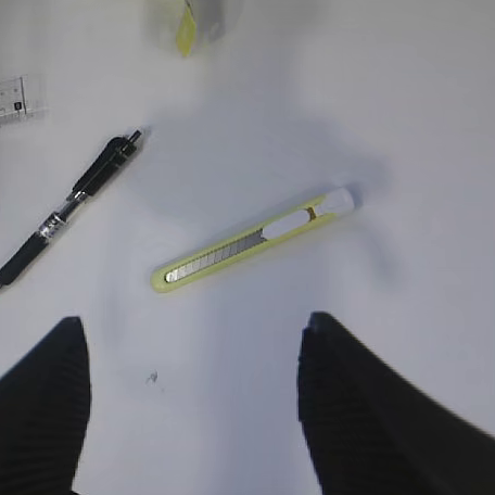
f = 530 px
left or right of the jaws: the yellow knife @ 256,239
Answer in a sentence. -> To grasp the yellow knife @ 256,239, the jaws have to slide right.
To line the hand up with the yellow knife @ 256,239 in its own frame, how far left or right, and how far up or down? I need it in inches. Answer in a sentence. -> The in-plane displacement from the gripper axis to the yellow knife @ 256,239 amounts to 1.6 in to the right and 2.5 in down.
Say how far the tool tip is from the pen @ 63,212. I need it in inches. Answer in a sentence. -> The gap from the gripper tips to the pen @ 63,212 is around 9.2 in.
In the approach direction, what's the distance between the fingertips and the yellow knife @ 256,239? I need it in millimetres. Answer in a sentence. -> To be level with the yellow knife @ 256,239, the gripper must still advance 172 mm.
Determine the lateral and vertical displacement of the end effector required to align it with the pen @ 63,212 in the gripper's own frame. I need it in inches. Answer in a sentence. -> To center the pen @ 63,212 on the tool axis, the gripper moves 3.0 in to the left and 2.5 in down.
